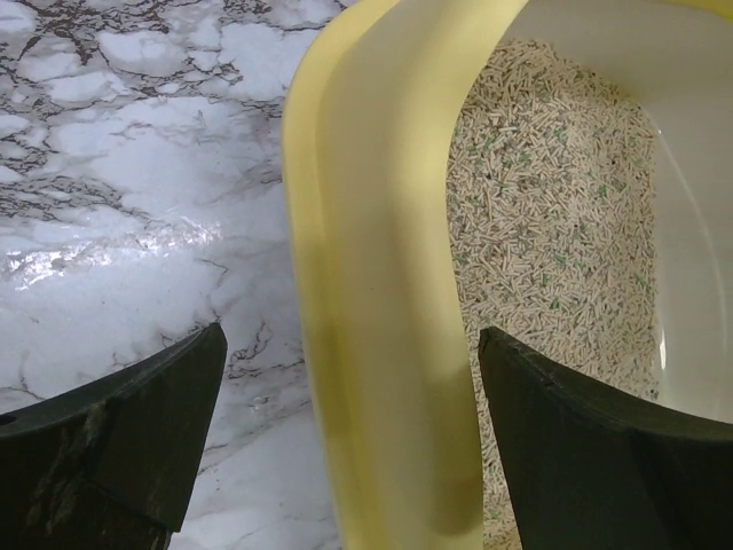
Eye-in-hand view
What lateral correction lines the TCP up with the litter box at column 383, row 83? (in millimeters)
Right 10 mm
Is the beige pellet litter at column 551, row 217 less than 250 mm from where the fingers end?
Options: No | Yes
Yes
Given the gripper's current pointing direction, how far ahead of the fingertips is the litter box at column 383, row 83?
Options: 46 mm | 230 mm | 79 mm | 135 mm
46 mm
